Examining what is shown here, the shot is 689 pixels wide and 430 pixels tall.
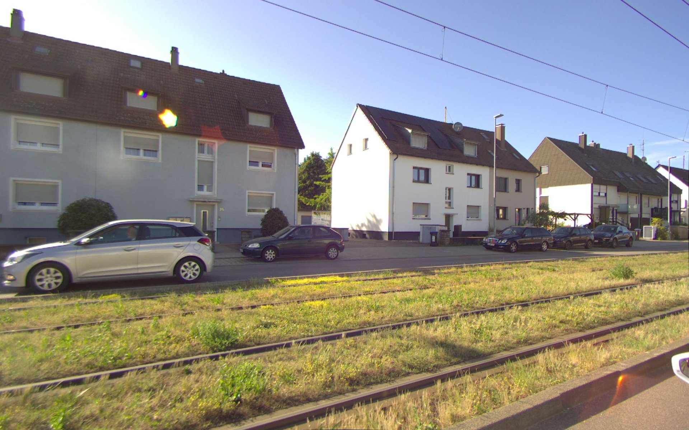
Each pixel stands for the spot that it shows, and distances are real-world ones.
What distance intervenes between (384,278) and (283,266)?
4356 millimetres

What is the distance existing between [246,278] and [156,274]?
2.19 m

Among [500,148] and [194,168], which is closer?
[194,168]

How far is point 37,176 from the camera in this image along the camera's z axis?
17025 mm

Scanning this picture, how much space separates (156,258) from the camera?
794 cm

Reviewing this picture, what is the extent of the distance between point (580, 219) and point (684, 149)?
77.5ft

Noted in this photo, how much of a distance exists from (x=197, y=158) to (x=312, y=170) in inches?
1257

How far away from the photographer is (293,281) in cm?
861

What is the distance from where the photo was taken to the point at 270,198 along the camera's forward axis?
23147 millimetres

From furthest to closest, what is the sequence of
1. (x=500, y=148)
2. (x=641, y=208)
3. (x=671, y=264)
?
(x=641, y=208)
(x=500, y=148)
(x=671, y=264)

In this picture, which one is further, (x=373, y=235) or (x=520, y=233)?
(x=373, y=235)

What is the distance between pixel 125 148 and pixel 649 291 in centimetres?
2256

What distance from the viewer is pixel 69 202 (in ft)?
57.9

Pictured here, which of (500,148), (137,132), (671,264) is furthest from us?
(500,148)

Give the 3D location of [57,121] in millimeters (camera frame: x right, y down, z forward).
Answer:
(-14229, -4552, 17391)

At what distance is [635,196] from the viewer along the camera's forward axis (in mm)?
47795

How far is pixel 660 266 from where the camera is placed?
12.1 m

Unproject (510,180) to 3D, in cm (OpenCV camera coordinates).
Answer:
(1616, -356, 3494)

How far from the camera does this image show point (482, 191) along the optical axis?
33.0 m

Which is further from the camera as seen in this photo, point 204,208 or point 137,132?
point 204,208

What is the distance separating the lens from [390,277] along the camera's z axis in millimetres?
9194

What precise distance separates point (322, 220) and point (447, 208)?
51.6ft

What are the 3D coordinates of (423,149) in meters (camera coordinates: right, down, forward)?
(6.38, -5.46, 29.64)
